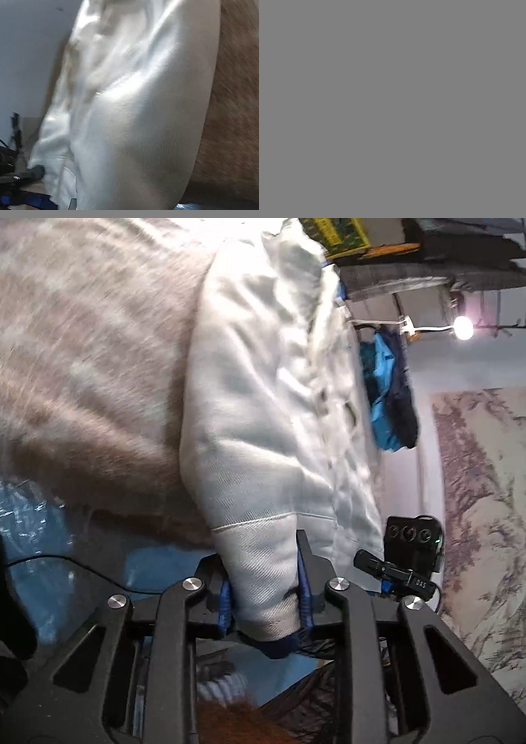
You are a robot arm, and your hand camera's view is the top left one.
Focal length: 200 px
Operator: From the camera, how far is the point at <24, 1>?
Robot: Somewhere near 1878 mm.
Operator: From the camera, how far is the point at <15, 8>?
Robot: Somewhere near 1957 mm.
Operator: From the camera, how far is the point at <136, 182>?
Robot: Somewhere near 68 mm.
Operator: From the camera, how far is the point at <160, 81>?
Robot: Somewhere near 70 mm.
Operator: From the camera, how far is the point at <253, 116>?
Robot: Somewhere near 81 mm.
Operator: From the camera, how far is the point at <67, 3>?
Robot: Somewhere near 1972 mm.
